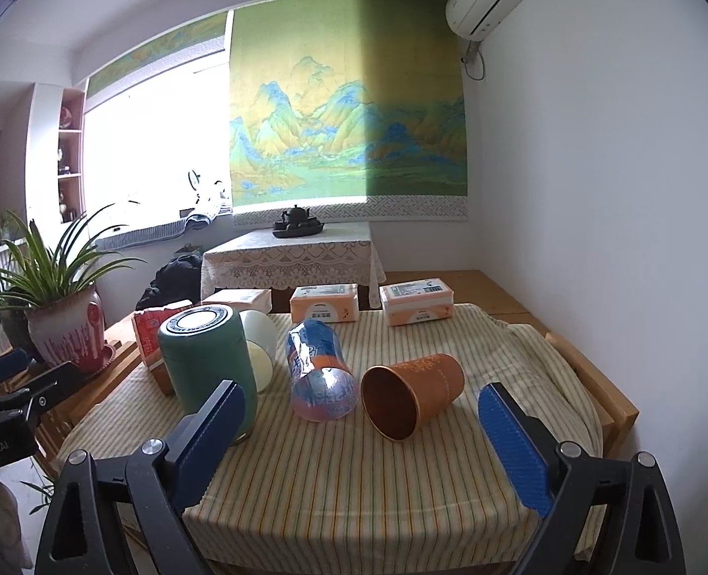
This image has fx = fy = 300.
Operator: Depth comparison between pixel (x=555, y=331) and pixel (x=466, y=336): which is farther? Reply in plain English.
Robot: From the camera's viewpoint, the farther of pixel (x=555, y=331) and pixel (x=466, y=336) is pixel (x=555, y=331).
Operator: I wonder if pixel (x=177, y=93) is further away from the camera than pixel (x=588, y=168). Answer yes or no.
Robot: Yes
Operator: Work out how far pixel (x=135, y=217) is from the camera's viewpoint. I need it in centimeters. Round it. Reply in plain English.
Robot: Seen from the camera, pixel (x=135, y=217) lies at a depth of 240 centimetres.
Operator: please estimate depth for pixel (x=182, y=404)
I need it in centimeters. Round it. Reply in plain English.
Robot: The z-distance from the camera to pixel (x=182, y=404) is 22 centimetres.
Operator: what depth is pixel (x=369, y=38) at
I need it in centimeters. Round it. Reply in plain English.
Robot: As far as I can tell, pixel (x=369, y=38) is 139 centimetres from the camera.
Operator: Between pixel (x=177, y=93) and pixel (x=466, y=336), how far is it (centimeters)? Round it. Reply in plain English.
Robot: The Euclidean distance from pixel (x=466, y=336) to pixel (x=177, y=93) measures 305 centimetres.
